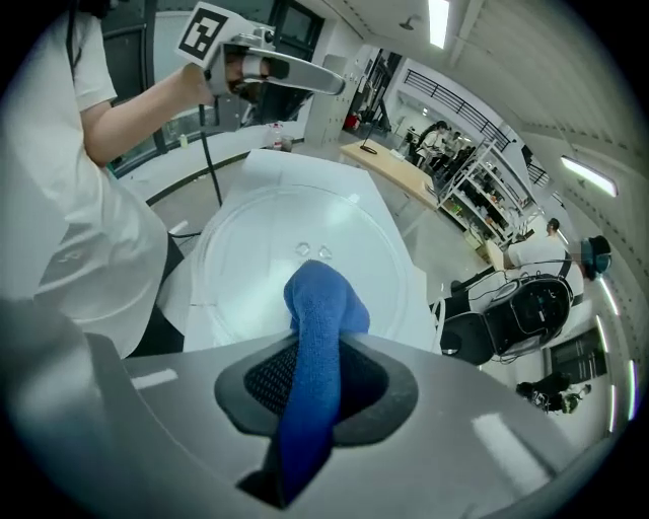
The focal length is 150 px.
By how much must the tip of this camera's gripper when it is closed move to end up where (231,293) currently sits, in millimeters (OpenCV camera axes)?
(-79, -16, 23)

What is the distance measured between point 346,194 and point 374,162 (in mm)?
1176

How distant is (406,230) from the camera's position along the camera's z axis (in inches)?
53.02

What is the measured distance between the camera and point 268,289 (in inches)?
5.61

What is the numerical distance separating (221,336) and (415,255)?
215.3 cm

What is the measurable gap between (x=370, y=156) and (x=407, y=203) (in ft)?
3.487

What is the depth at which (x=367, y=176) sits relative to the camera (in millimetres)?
351

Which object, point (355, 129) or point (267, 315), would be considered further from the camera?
point (355, 129)

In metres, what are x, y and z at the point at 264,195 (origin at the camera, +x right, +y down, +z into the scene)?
(-0.084, -0.085, 0.204)

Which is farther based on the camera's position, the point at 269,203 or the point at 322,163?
the point at 322,163

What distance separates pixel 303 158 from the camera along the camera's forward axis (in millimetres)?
313

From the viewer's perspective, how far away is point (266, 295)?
13.9cm

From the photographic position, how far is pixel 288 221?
7.61 inches

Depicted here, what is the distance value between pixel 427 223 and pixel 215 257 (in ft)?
9.692

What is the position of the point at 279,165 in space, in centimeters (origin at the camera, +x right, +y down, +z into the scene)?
(-8.6, -17.7, 27.3)

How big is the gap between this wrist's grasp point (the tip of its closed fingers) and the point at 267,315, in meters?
0.049

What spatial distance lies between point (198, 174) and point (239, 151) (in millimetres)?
689

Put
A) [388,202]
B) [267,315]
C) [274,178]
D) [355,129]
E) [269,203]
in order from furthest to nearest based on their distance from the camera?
[355,129], [388,202], [274,178], [269,203], [267,315]

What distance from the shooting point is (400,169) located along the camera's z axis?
1.273 m

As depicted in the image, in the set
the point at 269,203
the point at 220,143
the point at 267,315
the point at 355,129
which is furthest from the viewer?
the point at 355,129

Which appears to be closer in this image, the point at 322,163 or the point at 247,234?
the point at 247,234

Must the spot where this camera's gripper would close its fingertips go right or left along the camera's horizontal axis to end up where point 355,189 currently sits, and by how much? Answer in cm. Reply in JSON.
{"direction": "right", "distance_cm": 7.6}

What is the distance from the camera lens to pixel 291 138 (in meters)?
2.114

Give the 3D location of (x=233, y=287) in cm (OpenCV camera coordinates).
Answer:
(-8.6, 3.2, 13.3)

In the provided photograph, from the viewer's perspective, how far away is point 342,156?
1.199 meters

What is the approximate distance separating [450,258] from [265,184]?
2.809m

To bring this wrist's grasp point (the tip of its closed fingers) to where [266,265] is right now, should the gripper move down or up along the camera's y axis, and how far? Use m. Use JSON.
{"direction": "up", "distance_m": 0.042}
